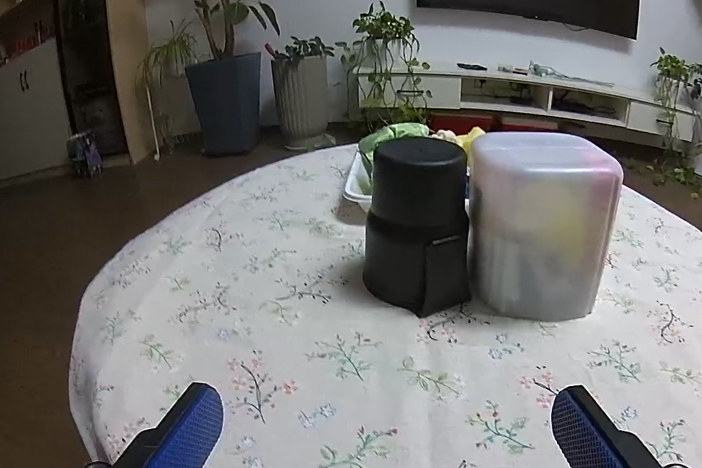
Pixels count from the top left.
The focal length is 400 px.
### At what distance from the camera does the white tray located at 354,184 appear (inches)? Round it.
Close to 17 inches.

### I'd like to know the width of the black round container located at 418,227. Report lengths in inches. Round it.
It's about 3 inches across.

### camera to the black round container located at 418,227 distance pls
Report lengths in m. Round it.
0.27 metres from the camera.

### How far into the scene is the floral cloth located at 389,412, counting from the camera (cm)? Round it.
Somewhere near 23 centimetres.

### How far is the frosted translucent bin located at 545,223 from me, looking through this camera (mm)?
That's 250 millimetres.

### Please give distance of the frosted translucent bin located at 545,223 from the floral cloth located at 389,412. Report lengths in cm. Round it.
I get 16 centimetres.

